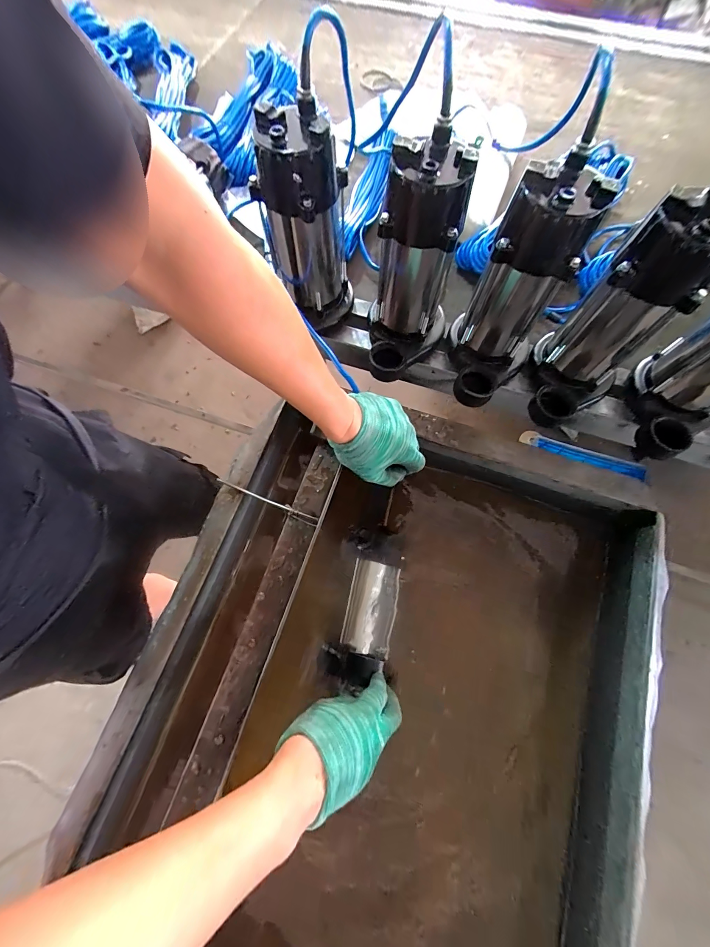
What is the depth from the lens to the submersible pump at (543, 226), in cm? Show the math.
Edge pixels: (613, 59), (453, 364)
True span across the view ≈ 42.9 cm
Apparent span = √((613 − 453)² + (364 − 59)²) = 344 px
Focal length ≈ 340 px
Depth = focal length × true span ÷ apparent span = 340 × 42.9 ÷ 344 = 42.4 cm
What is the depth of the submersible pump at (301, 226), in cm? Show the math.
Edge pixels: (308, 96), (320, 330)
True span across the view ≈ 31.4 cm
Apparent span = √((320 − 308)² + (330 − 96)²) = 234 px
Depth = focal length × true span ÷ apparent span = 340 × 31.4 ÷ 234 = 45.6 cm
